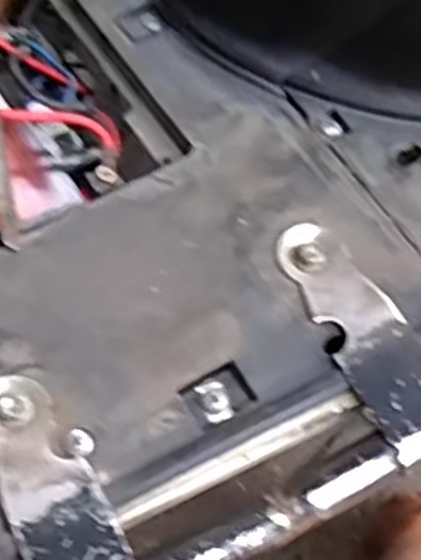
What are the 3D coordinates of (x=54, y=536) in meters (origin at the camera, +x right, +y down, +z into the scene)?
(-0.058, 0.095, 0.312)

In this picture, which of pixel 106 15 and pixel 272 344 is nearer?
pixel 272 344

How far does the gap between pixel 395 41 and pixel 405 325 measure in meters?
0.139

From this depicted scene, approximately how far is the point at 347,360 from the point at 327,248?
5.4 centimetres

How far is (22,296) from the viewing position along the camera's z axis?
0.361 m

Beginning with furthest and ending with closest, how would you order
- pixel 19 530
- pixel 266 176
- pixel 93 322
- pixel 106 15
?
1. pixel 106 15
2. pixel 266 176
3. pixel 93 322
4. pixel 19 530

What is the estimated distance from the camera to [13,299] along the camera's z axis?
14.18 inches

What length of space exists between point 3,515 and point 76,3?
10.71 inches

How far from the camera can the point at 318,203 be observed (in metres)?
0.397

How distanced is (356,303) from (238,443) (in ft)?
0.265

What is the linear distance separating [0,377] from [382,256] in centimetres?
17.5

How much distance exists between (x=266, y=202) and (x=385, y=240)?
57 mm

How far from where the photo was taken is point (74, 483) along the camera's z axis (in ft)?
1.058

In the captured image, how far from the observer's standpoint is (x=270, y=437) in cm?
34.6

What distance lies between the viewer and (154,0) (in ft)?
1.480

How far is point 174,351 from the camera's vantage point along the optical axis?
35.8cm

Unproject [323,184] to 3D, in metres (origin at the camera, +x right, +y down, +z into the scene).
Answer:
(0.052, -0.044, 0.403)

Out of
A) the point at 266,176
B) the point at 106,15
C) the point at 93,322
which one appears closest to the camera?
the point at 93,322

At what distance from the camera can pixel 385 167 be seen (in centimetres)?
40.9

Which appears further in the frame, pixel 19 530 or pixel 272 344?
pixel 272 344

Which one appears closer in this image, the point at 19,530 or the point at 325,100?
the point at 19,530

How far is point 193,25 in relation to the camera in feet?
1.456

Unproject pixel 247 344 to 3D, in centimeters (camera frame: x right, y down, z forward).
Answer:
(1.6, 2.7, 36.1)
